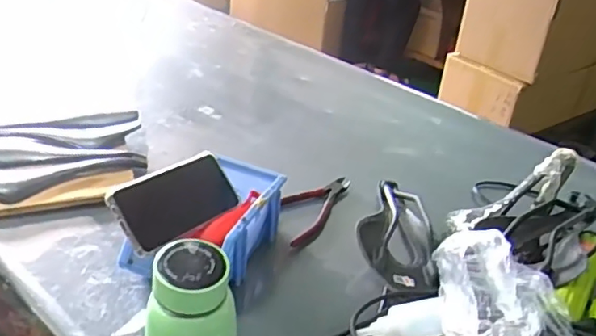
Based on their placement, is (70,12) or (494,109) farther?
(494,109)

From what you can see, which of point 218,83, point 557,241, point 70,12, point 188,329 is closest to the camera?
point 188,329

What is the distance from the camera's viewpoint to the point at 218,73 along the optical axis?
3.799ft

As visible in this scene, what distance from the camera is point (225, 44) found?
131.7cm

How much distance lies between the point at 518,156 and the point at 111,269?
69.9 cm

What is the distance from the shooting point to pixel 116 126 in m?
0.875

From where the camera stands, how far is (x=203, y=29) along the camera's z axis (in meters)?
1.405

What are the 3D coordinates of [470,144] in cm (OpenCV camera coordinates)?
(29.3, -3.9, 98.7)

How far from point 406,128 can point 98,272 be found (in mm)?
572

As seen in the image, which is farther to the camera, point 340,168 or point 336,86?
point 336,86

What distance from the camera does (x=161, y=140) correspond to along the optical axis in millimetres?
905

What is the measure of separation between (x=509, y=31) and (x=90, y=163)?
4.904 feet

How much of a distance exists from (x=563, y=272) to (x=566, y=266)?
0.041 ft

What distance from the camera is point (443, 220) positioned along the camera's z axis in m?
0.767

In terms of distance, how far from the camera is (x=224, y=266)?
497 millimetres

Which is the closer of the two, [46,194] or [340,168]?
[46,194]

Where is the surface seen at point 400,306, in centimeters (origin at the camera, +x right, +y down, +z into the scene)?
(10.9, 14.6, 61.2)

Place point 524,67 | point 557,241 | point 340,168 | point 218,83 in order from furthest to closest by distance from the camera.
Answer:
1. point 524,67
2. point 218,83
3. point 340,168
4. point 557,241

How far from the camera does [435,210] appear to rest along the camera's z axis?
2.609ft

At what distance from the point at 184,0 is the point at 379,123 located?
764mm

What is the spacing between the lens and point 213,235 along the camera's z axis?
656 mm

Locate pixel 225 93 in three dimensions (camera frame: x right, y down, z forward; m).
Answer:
(-0.134, -0.139, 1.079)

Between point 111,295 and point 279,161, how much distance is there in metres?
0.350
